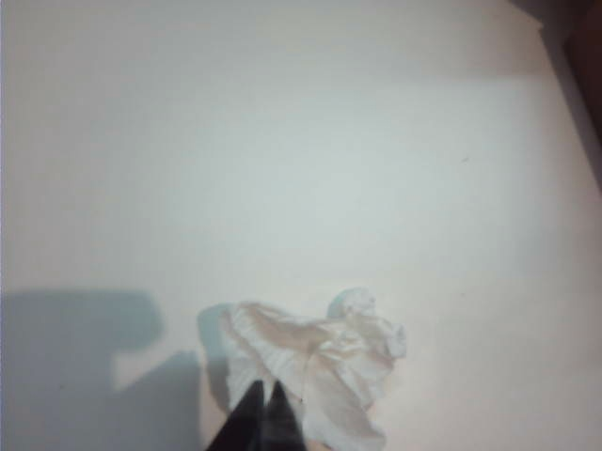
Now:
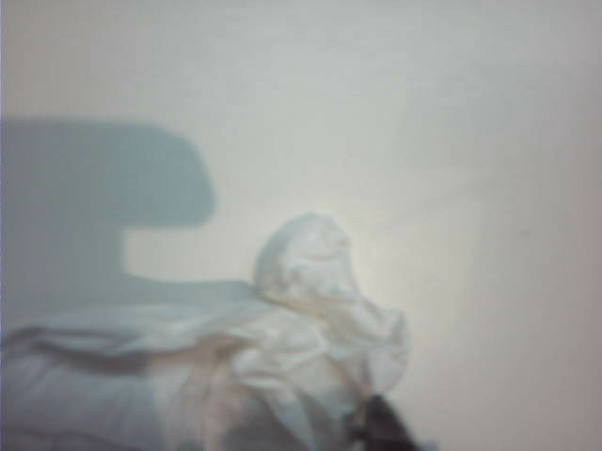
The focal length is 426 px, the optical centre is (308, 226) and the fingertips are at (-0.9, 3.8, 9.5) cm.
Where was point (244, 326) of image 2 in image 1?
[325, 324]
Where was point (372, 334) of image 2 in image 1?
[385, 330]
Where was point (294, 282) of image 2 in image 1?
[349, 312]
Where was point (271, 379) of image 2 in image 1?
[337, 355]
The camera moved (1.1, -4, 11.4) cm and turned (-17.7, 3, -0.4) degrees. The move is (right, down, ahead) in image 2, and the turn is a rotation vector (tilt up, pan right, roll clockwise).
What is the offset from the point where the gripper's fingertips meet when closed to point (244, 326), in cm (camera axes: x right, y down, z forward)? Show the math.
Same point in image 1: (325, 324)
Lens distortion: small
With the camera's turn undone = (325, 324) rotated by (17.7, -3, 0.4) degrees = (302, 191)
Shift in y = 191 - 326 = -135 px
Pixels from centre = 191 - 226 = -35 px
Depth = (focal length * move down - pixels from centre * move ahead) / shift = (426 * (-4) - (-35) * 11.4) / (-135) = (-1704 - (-399)) / (-135) = -1305 / (-135) = 9.7 cm
Right of the camera = (x - centre x) * depth / focal length = (244 - 308) * 9.7 / 426 = -1.5 cm
Down from the camera = (y - centre y) * depth / focal length = (326 - 226) * 9.7 / 426 = 2.3 cm
From the fingertips = (right, down, depth) - fingertips = (-1.5, 2.3, 9.7) - (-0.9, 3.8, 9.5) = (-0.6, -1.5, 0.2) cm
Between the fingers? maybe
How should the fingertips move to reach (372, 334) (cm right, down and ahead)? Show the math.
Same point in image 1: (385, 330)
Lens distortion: small
With the camera's turn undone = (385, 330) rotated by (17.7, -3, 0.4) degrees = (360, 196)
Shift in y = 196 - 334 = -138 px
Pixels from centre = 196 - 226 = -30 px
Depth = (focal length * move down - pixels from centre * move ahead) / shift = (426 * (-4) - (-30) * 11.4) / (-138) = (-1704 - (-342)) / (-138) = -1362 / (-138) = 9.9 cm
Right of the camera = (x - centre x) * depth / focal length = (372 - 308) * 9.9 / 426 = 1.5 cm
Down from the camera = (y - centre y) * depth / focal length = (334 - 226) * 9.9 / 426 = 2.5 cm
From the fingertips = (right, down, depth) - fingertips = (1.5, 2.5, 9.9) - (-0.9, 3.8, 9.5) = (2.4, -1.3, 0.4) cm
Between the fingers? maybe
